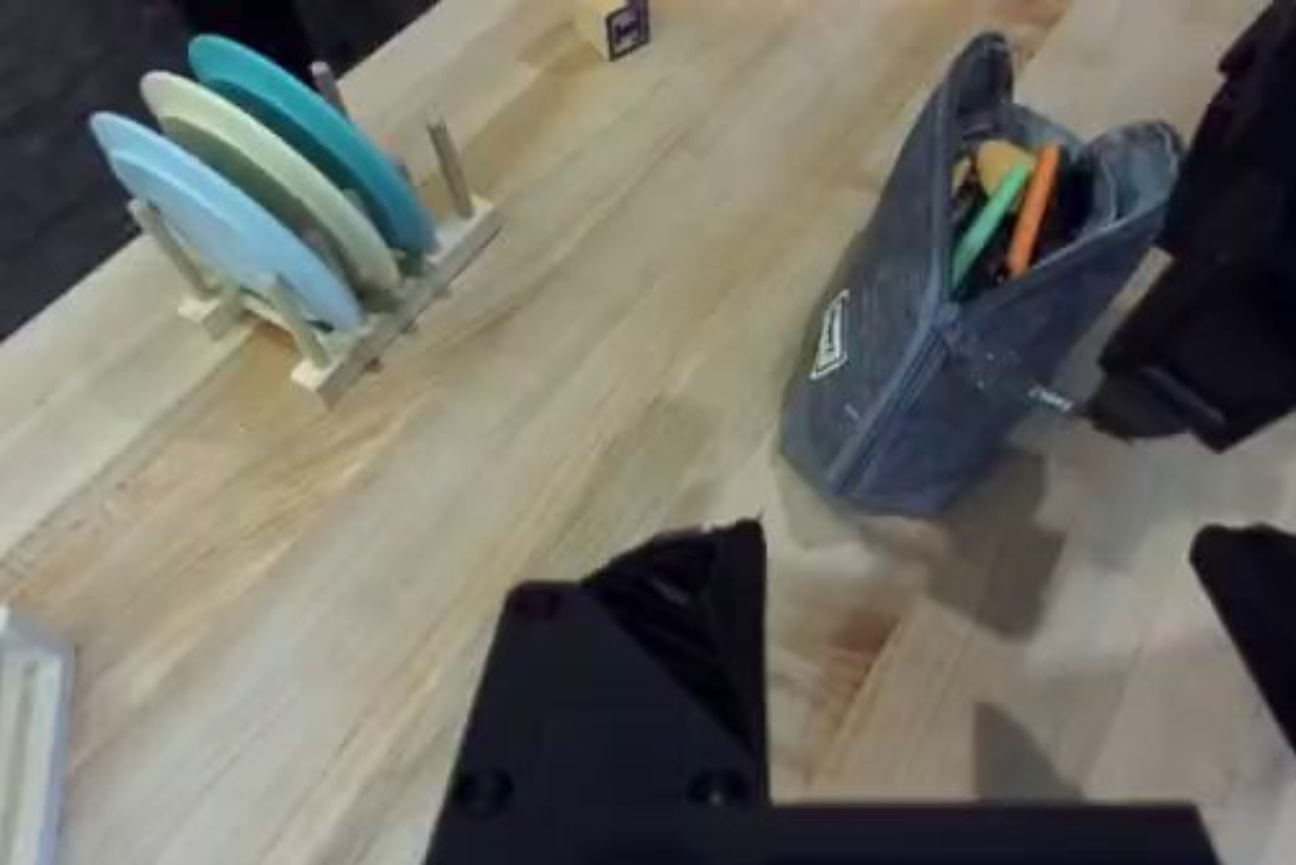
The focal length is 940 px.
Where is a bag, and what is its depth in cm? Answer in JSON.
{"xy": [972, 311], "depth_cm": 35.2}
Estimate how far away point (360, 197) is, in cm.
38.5
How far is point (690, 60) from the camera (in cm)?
54.1
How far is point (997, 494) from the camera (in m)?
0.416
